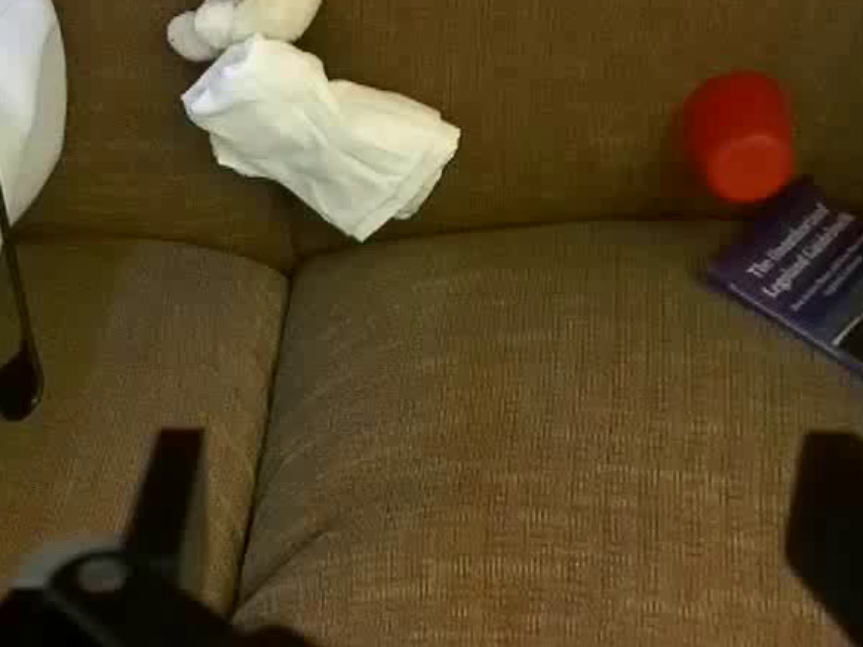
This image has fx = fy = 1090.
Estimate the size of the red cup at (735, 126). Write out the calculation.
Real span ≈ 10.1 cm
Edges: (726, 74), (749, 204)
Apparent span = √((749 - 726)² + (204 - 74)²) = 132 px
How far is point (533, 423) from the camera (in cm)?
76.4
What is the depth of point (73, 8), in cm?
88.2
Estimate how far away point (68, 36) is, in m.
0.90
